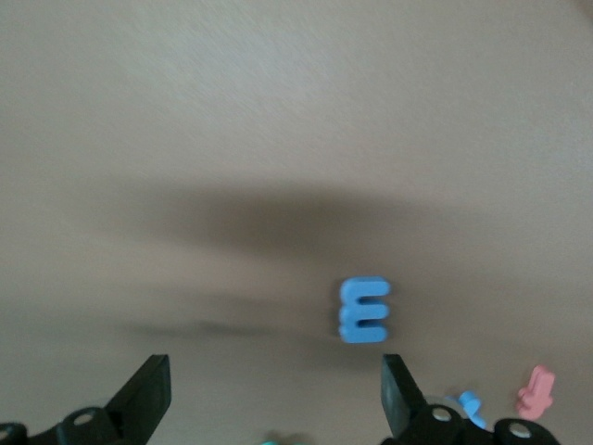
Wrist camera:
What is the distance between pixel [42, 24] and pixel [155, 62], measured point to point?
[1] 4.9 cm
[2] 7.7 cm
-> 1
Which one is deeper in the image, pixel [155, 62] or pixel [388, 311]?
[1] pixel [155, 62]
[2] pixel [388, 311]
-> 2
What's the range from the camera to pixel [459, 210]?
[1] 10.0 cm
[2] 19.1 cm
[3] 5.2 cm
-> 2
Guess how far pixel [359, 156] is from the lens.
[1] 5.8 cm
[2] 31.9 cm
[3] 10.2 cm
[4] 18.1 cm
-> 4
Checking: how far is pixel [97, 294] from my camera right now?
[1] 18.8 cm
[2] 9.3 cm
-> 1
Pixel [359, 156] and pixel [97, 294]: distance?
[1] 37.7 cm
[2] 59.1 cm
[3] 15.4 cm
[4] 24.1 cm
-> 3
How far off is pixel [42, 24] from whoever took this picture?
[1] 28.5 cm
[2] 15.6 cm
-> 2
